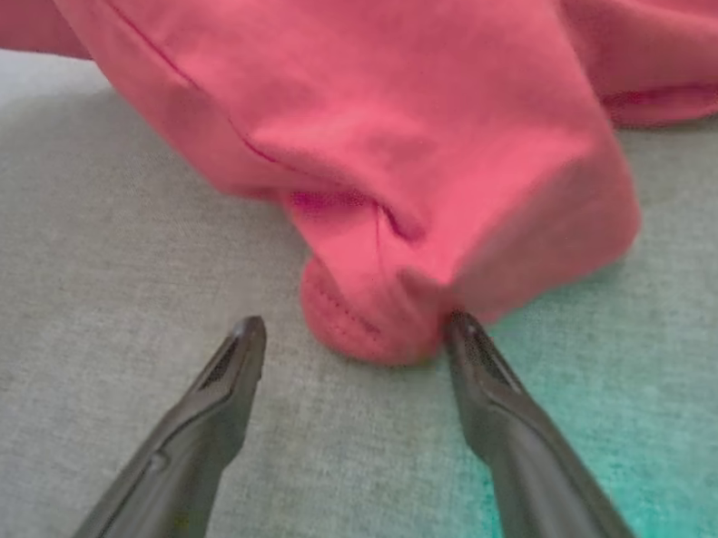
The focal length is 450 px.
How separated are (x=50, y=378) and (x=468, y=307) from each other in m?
0.113

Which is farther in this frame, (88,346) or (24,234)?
(24,234)

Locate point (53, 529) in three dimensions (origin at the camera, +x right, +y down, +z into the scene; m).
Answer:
(-0.067, 0.057, 0.092)

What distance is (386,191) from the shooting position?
0.103 m

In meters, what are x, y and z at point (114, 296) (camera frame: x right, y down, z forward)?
(-0.075, 0.008, 0.136)

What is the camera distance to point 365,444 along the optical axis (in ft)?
0.303

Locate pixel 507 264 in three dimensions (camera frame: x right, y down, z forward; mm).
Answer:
(33, -1, 102)

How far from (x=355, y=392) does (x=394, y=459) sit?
0.017 meters

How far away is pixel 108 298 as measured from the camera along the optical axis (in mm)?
136

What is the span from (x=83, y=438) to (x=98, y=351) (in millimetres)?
26

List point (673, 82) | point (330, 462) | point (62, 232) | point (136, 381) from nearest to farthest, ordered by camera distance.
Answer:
1. point (330, 462)
2. point (136, 381)
3. point (673, 82)
4. point (62, 232)

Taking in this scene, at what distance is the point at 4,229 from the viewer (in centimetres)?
16.9

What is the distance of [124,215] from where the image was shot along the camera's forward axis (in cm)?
16.0

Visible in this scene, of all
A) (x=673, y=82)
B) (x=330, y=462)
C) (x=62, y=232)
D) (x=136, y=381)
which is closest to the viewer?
(x=330, y=462)

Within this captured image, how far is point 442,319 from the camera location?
10.1 centimetres

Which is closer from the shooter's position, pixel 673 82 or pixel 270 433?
pixel 270 433

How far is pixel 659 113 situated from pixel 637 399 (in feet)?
0.313

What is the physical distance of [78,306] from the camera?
13.5 cm

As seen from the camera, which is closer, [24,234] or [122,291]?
[122,291]

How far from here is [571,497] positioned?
0.204 feet

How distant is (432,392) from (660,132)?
4.41 inches

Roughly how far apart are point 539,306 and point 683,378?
1.28 inches

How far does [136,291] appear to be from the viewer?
0.443 ft
